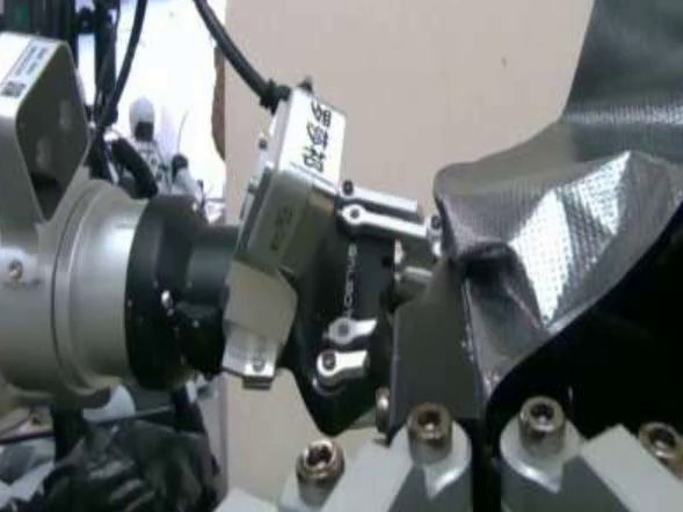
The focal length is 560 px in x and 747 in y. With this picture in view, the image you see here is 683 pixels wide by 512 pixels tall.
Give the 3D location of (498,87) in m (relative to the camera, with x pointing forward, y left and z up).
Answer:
(0.391, -0.112, 0.091)

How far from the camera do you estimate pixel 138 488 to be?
831 mm

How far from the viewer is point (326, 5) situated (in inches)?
21.15

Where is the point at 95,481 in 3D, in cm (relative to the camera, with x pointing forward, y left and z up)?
(83.2, 33.3, -23.2)

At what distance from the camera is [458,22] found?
16.33 inches

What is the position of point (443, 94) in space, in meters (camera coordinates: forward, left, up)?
(0.431, -0.079, 0.094)

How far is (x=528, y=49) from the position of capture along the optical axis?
0.370m

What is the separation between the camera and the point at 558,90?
0.362m

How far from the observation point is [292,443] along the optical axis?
611 mm

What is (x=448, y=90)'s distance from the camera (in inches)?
16.82

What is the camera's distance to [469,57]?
1.342ft

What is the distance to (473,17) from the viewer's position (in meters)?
0.404
